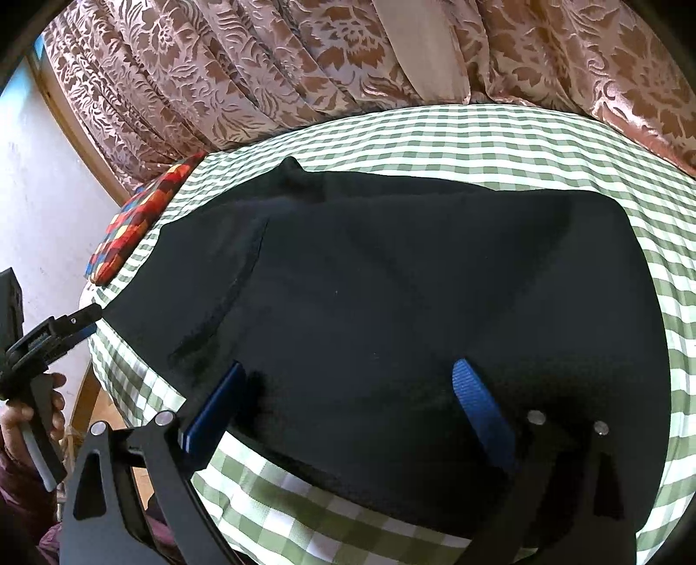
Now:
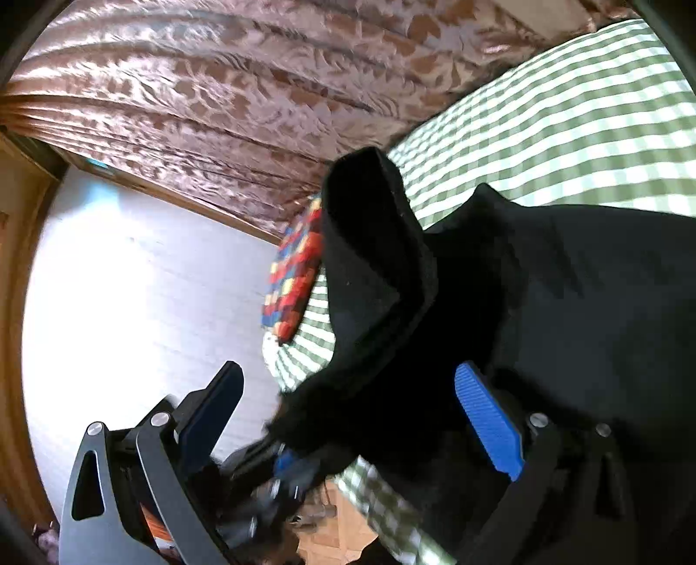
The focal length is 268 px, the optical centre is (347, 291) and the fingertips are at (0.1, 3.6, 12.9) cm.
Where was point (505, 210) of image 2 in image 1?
[298, 174]
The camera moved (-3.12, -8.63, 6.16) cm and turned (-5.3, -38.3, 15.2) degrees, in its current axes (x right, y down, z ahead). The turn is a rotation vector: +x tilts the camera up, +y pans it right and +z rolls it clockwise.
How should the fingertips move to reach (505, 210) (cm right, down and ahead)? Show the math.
Same point in image 1: (298, 174)
Lens distortion: significant, but it mostly cancels in the depth
Corrected for the turn = (298, 174) rotated by (5.3, 38.3, -15.2) degrees = (450, 126)
Disparity in y = 126 - 210 = -84 px
Pixels from centre = 126 - 291 = -165 px
Depth = (focal length · move down - pixels from centre · move ahead) / disparity = (268 · (-8.63) - (-165) · 6.16) / (-84) = (-2312.84 - (-1016.4)) / (-84) = -1296.44 / (-84) = 15.4 cm
Right of the camera ≈ 10.8 cm
Down from the camera ≈ -5.5 cm
Offset = (right, down, depth) - fingertips = (10.8, -5.5, 15.4) - (0.1, 3.6, 12.9) = (10.7, -9.1, 2.5) cm
Would closing now pinch that exact spot? no
